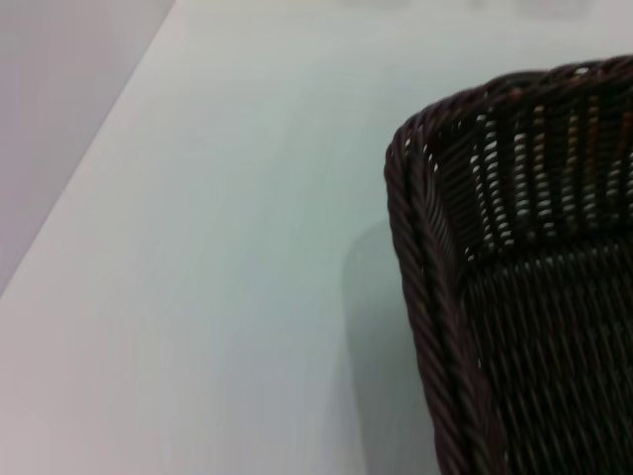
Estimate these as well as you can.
<question>Which is nearer to the camera, would you say: the basket at pixel [533, 326] or the table at pixel [227, 247]?
Options: the basket | the table</question>
<answer>the basket</answer>
<question>Give me the range from the camera to the point at [269, 199].
Options: 41.2 centimetres | 82.7 centimetres | 334.1 centimetres | 166.3 centimetres</question>
<answer>41.2 centimetres</answer>
<question>How far back from the lens is the point at [331, 371]?
Options: 20.8 centimetres | 32.6 centimetres</question>
<answer>32.6 centimetres</answer>
<question>How far apart, point to point, are the basket at pixel [533, 326] and the table at pixel [227, 247]?
Options: 19.3 centimetres | 10.8 centimetres</question>
<answer>19.3 centimetres</answer>
<question>How far into the scene is the point at [127, 39], counting from the camera?
Options: 52.7 centimetres | 170.9 centimetres | 94.9 centimetres | 307.7 centimetres</question>
<answer>52.7 centimetres</answer>
